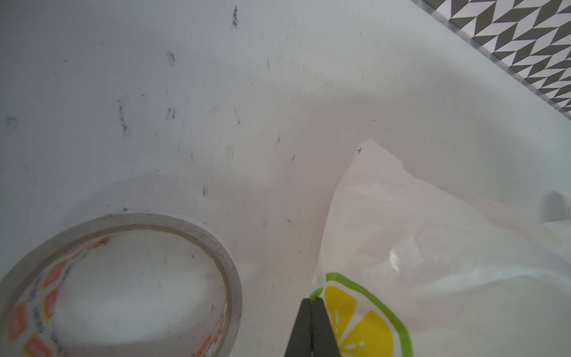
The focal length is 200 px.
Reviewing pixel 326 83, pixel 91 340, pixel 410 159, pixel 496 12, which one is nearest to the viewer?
pixel 91 340

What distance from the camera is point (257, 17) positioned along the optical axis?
5.78 inches

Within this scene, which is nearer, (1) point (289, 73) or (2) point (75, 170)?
(2) point (75, 170)

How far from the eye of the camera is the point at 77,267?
0.321ft

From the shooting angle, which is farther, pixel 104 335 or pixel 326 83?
pixel 326 83

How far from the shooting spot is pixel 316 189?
156mm

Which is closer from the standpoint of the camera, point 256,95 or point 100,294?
point 100,294

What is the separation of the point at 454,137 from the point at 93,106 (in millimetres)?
313

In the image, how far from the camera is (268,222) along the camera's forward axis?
5.48 inches

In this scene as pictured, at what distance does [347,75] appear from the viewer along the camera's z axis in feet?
0.579

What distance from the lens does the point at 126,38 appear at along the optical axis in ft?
0.375

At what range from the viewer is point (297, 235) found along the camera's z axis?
5.78 inches

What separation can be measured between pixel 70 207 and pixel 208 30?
12.4 cm

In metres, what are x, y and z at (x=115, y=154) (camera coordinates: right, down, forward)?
(-0.103, -0.019, 0.108)

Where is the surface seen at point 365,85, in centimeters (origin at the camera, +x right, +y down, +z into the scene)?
(5.5, -9.3, 18.4)

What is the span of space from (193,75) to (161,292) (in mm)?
123

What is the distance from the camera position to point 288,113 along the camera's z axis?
15.1cm

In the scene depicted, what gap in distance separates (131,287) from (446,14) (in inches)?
15.54

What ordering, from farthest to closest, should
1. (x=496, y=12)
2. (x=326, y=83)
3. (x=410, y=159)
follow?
1. (x=496, y=12)
2. (x=410, y=159)
3. (x=326, y=83)

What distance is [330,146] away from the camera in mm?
164

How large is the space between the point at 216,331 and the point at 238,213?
0.064m

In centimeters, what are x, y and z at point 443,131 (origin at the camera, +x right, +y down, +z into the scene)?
(15.5, -6.6, 22.6)

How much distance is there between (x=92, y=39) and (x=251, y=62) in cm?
8.4
